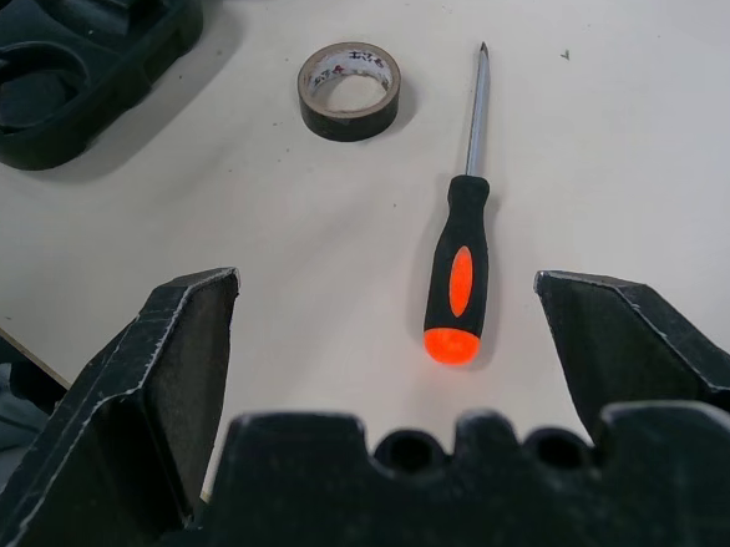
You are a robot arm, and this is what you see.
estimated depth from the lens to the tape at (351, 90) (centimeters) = 26
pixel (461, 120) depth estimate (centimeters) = 25
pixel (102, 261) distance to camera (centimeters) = 22
